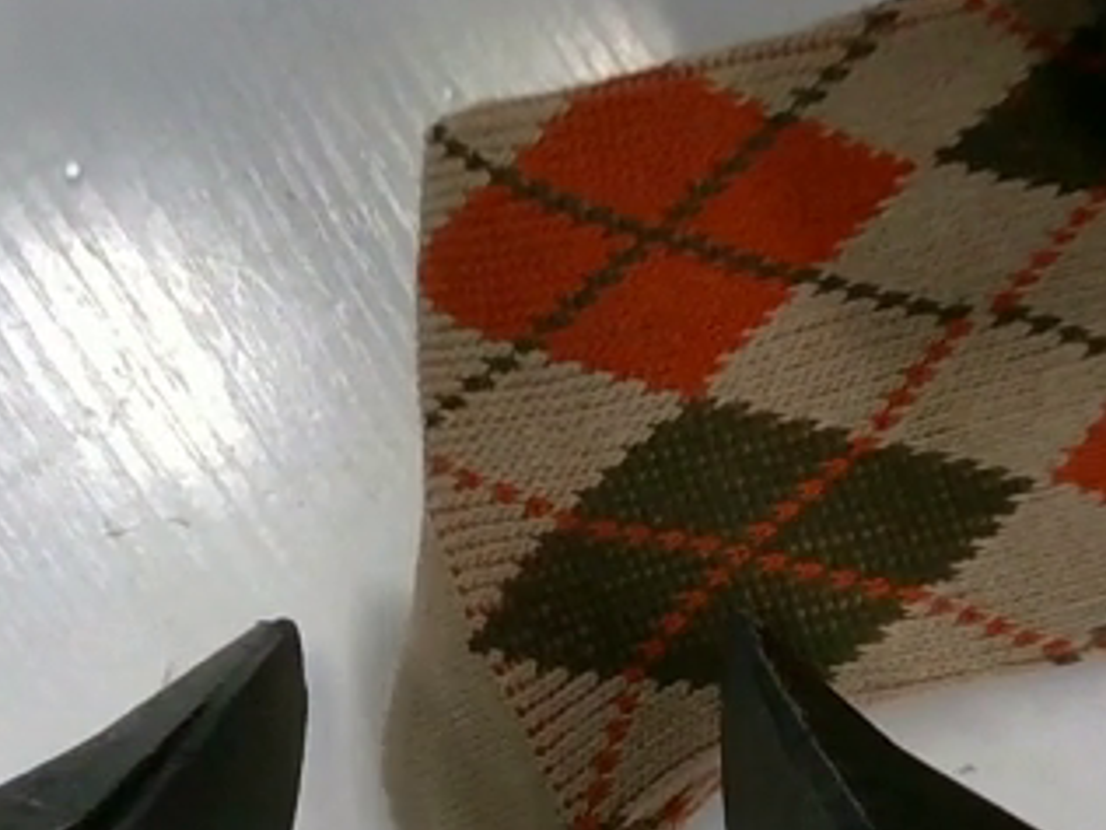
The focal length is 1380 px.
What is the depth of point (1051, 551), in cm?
15.3
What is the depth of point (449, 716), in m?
0.17
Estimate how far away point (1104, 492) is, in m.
0.15
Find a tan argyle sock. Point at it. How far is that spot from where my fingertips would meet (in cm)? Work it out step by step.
Where the fingertips would meet: at (504, 657), depth ≈ 14.9 cm
Tan argyle sock: at (855, 327), depth ≈ 15.4 cm
Ahead = object depth - fingertip depth = 15.4 - 14.9 = 0.5 cm
Right of the fingertips ≈ 3.9 cm
Down from the fingertips ≈ -3.6 cm
Distance = √(ahead² + right² + down²) = √(0.5² + 3.9² + (-3.6)²) = 5.3 cm
